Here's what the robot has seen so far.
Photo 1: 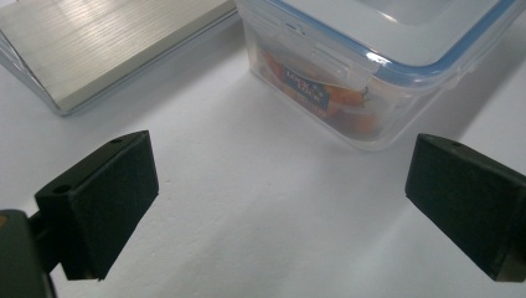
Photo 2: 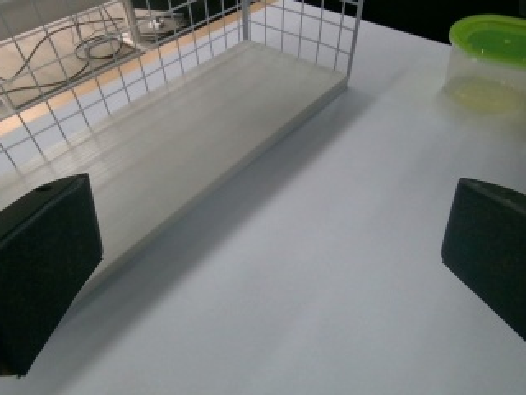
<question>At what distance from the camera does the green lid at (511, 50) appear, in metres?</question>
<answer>Around 0.359 m.</answer>
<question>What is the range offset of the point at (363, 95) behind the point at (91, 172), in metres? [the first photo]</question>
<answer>Roughly 0.068 m farther from the camera.</answer>
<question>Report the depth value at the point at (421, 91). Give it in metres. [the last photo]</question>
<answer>0.406 m.</answer>
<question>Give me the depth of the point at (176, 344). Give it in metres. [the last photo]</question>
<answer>Somewhere near 0.219 m.</answer>
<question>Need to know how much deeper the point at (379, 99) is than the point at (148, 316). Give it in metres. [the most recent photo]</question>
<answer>0.164 m, approximately.</answer>
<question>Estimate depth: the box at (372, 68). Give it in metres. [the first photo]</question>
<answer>Around 0.110 m.</answer>
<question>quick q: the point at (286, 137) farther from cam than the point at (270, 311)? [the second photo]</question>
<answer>yes</answer>
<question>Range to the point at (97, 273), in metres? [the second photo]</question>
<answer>0.234 m from the camera.</answer>
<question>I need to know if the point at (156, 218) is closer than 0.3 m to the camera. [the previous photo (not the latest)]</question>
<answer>yes</answer>
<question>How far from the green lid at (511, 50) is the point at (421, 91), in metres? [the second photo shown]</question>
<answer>0.086 m or so.</answer>
